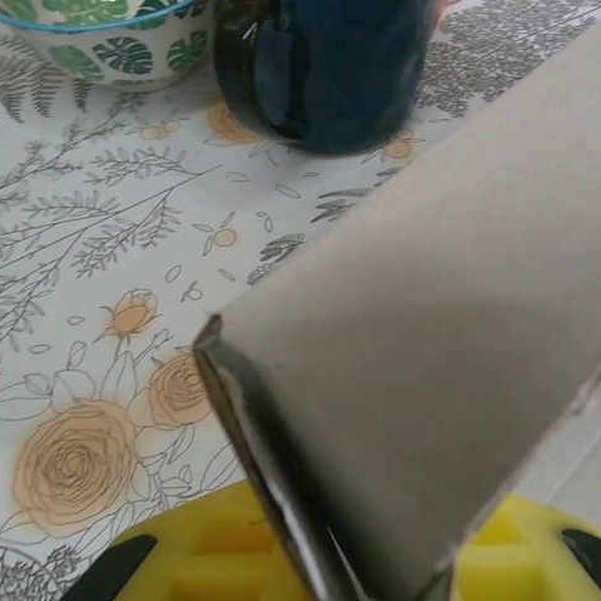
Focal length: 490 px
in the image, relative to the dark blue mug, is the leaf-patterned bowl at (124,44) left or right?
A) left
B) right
A)
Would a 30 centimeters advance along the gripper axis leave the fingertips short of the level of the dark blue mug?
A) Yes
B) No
B)
